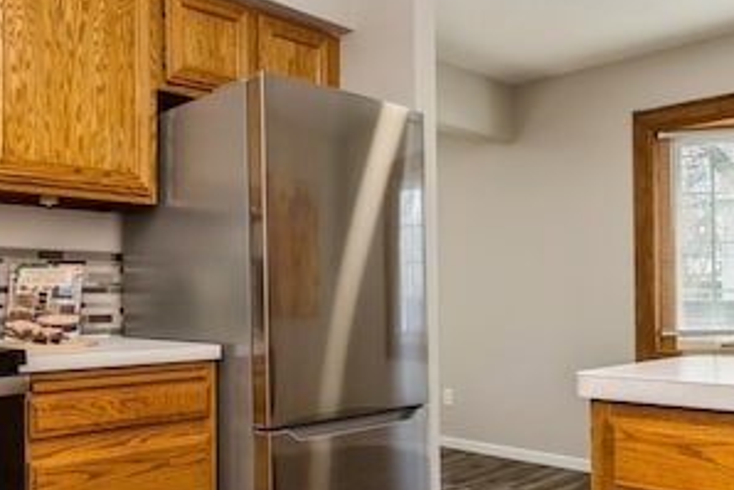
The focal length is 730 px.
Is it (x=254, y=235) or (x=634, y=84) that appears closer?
(x=254, y=235)

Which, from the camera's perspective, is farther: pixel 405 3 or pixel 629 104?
pixel 629 104

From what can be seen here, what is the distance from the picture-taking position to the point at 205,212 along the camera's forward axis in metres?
2.23

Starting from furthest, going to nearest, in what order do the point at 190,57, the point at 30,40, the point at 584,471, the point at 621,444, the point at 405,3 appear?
the point at 584,471, the point at 405,3, the point at 190,57, the point at 30,40, the point at 621,444

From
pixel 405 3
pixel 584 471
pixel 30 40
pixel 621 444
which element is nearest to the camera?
pixel 621 444

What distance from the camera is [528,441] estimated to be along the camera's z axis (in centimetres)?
491

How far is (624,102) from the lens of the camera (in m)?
4.67

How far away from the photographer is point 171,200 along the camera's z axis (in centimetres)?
235

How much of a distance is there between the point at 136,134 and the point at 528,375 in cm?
339

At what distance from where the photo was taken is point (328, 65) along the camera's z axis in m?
3.02

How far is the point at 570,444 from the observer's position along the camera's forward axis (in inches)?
186

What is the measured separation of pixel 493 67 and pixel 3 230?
334 centimetres

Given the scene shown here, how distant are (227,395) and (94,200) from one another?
0.75 meters

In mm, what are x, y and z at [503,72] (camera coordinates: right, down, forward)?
(801, -1063, 4868)

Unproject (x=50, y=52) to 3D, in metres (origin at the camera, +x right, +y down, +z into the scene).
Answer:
(-0.93, -0.57, 2.06)

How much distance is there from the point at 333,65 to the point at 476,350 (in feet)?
9.00

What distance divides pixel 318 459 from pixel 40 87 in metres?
1.37

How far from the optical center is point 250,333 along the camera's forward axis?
2.07 meters

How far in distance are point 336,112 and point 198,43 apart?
0.59 metres

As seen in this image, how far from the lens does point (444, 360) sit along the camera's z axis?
547cm

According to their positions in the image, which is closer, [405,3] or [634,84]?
[405,3]

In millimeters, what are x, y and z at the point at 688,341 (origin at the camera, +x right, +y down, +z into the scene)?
(1709, 540, 4418)

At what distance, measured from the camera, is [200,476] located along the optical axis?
207 centimetres
